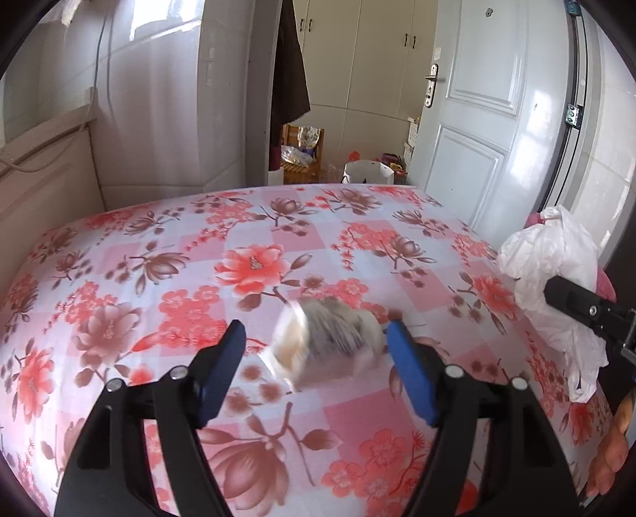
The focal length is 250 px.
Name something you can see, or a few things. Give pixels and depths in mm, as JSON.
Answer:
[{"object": "flowered worktop", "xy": [159, 278], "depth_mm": 212}, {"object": "blurred paper cup", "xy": [326, 342], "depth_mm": 122}]

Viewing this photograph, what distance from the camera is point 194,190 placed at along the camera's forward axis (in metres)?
0.393

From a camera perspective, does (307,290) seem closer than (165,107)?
Yes

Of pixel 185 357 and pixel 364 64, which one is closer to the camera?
pixel 185 357

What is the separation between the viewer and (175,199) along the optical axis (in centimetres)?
34.7

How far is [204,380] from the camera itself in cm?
6.8

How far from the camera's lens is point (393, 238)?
1.033ft

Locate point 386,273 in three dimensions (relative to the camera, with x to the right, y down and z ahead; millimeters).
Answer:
(75, 13, 256)

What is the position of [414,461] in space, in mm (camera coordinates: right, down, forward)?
(64, 132, 112)

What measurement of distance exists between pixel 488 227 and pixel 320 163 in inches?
50.11

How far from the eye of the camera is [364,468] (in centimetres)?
11.0

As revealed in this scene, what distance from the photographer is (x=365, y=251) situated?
0.282 meters

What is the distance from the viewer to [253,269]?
0.785ft

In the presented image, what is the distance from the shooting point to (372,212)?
368 mm

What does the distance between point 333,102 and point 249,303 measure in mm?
2036

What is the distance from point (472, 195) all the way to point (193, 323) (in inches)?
45.68

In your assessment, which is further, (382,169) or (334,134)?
(334,134)

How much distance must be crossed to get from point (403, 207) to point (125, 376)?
1.440 feet
